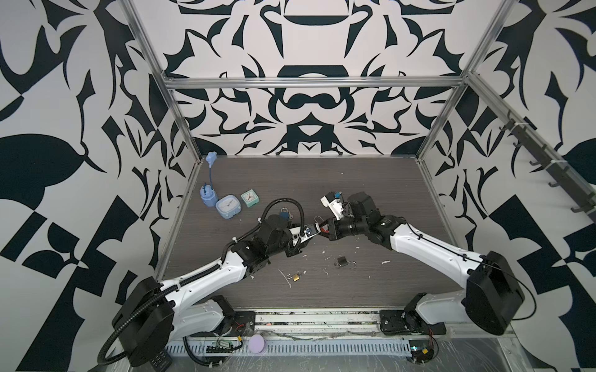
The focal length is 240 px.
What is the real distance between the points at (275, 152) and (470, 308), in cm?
101.1
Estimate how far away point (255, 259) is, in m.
0.579
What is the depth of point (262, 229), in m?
0.611
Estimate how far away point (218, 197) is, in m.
1.063
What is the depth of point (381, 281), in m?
0.845
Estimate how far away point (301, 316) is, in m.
0.782
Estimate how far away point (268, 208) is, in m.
0.590
